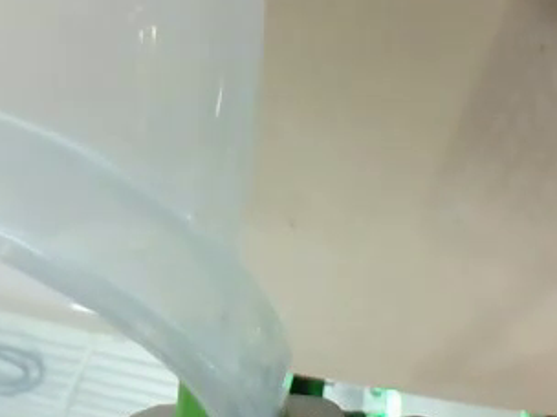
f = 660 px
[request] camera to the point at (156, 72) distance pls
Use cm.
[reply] ~27.1 cm
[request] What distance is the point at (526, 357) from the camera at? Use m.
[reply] ~0.422 m
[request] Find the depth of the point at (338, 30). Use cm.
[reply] ~28.8 cm
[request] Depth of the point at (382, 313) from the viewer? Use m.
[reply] ~0.407 m
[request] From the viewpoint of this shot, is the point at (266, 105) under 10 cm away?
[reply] No
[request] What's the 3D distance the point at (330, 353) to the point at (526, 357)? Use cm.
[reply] ~13.4 cm
